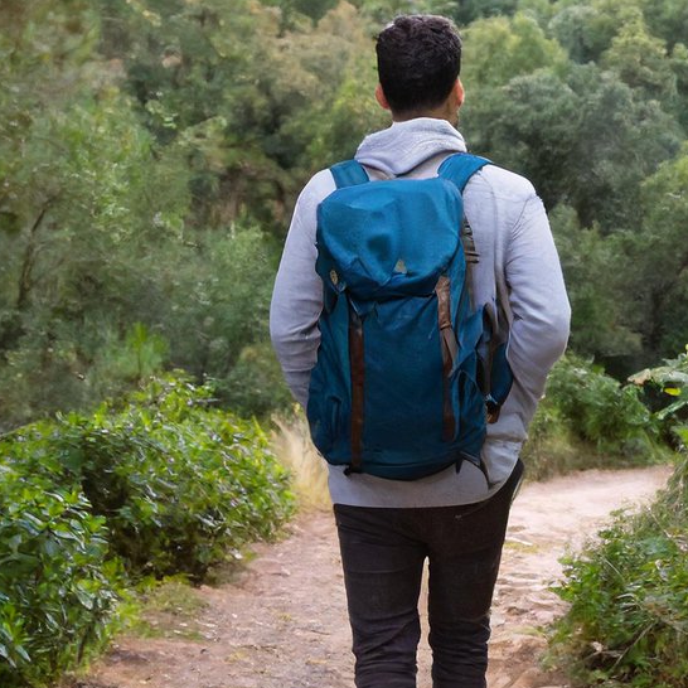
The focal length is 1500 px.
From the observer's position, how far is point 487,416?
2.93 meters

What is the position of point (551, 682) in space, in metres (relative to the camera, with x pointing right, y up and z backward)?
(0.65, -1.05, -4.78)

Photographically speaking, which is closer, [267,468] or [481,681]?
[481,681]

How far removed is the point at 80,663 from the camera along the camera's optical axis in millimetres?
4983

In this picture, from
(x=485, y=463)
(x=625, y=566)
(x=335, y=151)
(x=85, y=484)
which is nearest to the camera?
(x=485, y=463)

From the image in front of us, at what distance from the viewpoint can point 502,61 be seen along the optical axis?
35.2 m

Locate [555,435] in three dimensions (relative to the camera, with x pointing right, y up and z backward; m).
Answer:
(2.37, -1.02, -16.93)

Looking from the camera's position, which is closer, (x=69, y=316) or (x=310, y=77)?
(x=69, y=316)

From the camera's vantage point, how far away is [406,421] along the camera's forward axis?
2.81m

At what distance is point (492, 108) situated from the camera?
103 ft

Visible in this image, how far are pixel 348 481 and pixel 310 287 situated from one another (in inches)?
15.3

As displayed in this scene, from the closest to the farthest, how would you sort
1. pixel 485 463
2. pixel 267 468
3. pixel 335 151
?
pixel 485 463, pixel 267 468, pixel 335 151

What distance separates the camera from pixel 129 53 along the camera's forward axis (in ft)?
104

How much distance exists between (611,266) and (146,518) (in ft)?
75.6

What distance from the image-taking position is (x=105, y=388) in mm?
16767

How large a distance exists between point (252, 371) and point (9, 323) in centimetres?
361

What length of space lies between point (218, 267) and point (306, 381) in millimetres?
19193

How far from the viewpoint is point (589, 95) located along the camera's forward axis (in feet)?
104

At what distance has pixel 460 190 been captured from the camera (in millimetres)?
2939

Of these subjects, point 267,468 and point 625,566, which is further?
point 267,468

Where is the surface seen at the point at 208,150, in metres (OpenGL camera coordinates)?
(-2.77, 3.94, -30.46)

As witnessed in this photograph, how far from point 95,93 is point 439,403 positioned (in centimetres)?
1891

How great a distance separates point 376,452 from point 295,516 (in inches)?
270
